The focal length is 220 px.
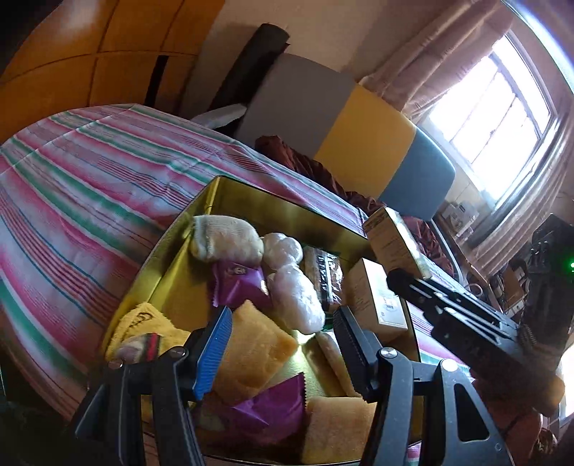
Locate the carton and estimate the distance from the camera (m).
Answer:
[394, 244], 0.165 m

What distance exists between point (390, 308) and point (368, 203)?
1.301ft

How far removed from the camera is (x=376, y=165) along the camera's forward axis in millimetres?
917

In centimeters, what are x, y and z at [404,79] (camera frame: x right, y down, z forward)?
(61.9, -86.4, 72.6)

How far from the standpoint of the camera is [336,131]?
861mm

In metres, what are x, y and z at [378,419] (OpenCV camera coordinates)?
(0.028, 0.049, 0.045)

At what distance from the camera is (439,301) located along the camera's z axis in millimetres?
113

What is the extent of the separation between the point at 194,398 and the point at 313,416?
0.341 ft

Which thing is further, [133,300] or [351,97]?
[351,97]

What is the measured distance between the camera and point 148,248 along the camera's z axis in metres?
0.206

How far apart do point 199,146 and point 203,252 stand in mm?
307

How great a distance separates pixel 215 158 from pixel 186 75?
3.421 ft

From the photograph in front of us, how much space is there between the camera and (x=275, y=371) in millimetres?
144

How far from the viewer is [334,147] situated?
89.8cm

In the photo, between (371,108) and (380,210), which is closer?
(380,210)

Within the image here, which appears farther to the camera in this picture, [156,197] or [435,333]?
[156,197]

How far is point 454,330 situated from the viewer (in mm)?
85

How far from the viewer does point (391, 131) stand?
0.837 metres
